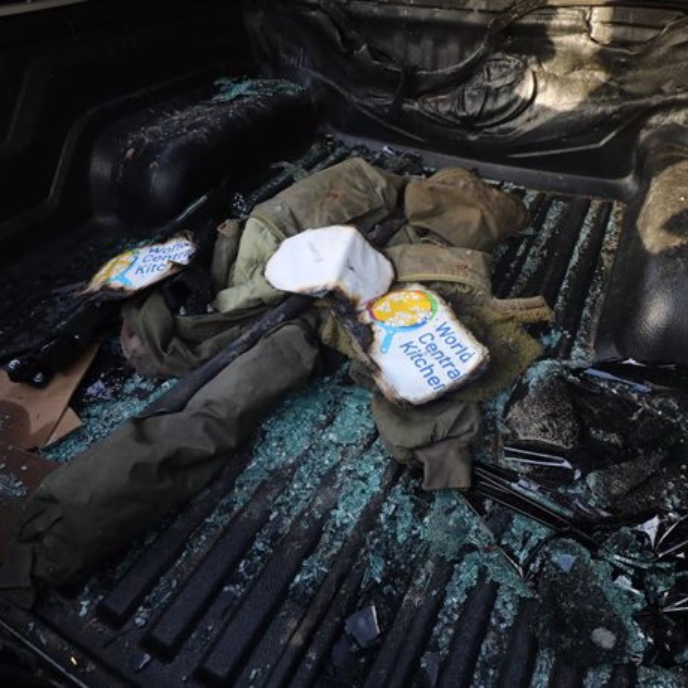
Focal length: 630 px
The camera sees the white cloth item located at (331, 265) at a depth of 0.970 meters.
The distance from the camera to the green fabric garment located at (277, 365) is 0.888 meters.
The real-world distance between the brown cardboard piece located at (23, 406) and the green fabric garment located at (277, 365) is approximately 0.372 meters.
